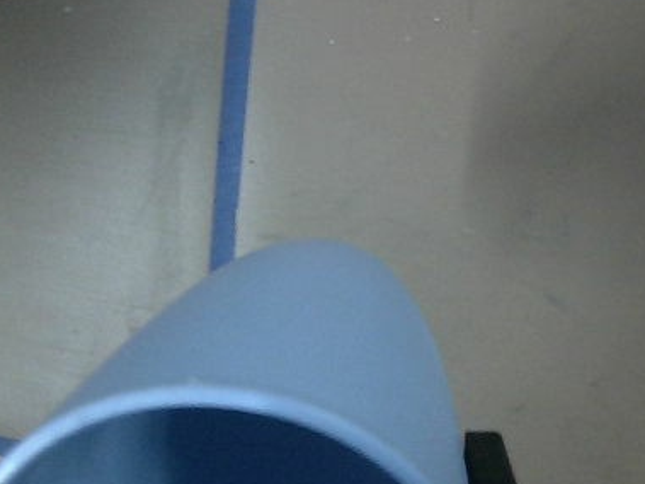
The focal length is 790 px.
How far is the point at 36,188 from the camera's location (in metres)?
0.32

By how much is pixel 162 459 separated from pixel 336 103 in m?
0.15

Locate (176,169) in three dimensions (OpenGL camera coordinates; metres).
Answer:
(-0.056, 0.028, -0.308)

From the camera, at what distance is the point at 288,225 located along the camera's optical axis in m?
0.31

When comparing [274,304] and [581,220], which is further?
[581,220]

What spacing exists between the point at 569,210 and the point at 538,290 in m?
0.03

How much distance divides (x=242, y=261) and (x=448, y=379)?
0.462 ft

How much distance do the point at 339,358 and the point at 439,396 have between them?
1.39 inches

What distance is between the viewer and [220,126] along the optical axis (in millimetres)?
299

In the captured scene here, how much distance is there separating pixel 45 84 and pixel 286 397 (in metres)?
0.23

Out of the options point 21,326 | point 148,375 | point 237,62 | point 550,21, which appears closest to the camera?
point 148,375

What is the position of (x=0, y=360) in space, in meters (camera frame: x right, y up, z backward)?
(-0.136, -0.050, -0.353)

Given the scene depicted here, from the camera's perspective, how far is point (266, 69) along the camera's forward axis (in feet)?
0.94

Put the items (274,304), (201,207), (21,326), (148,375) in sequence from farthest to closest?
(21,326), (201,207), (274,304), (148,375)

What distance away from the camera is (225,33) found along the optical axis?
28.7 cm

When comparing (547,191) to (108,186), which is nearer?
(547,191)

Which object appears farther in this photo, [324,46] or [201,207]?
[201,207]

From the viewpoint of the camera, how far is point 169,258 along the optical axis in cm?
32.1

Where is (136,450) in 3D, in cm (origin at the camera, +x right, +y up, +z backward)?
(-3.9, -4.4, -17.4)

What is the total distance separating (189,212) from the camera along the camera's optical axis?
0.31 m

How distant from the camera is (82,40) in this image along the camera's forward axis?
0.30 metres

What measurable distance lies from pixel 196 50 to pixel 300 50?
39 mm

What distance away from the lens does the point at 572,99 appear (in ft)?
0.88
